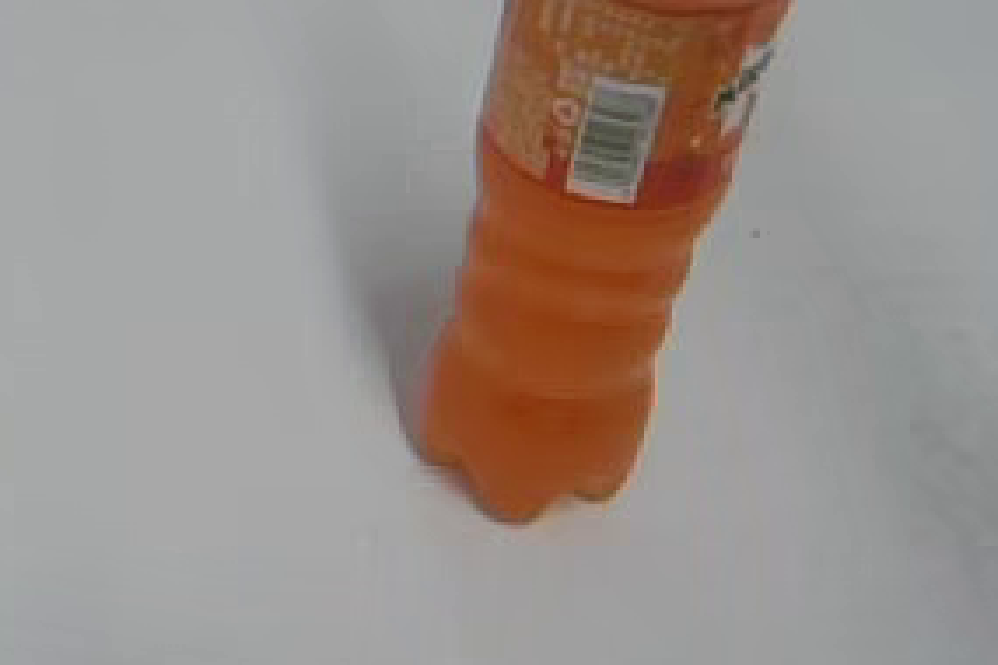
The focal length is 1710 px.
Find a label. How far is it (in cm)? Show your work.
Position in the image: (607, 96)
Edges: (499, 54), (749, 108)
Span in pixels = sqrt((749 - 499)^2 + (108 - 54)^2) = 256 px
True span ≈ 4.9 cm
Depth = focal length * true span / span in pixels = 1710 * 4.9 / 256 = 32.7 cm
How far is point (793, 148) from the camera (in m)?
0.523
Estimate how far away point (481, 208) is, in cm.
36.9
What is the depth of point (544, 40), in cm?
33.2
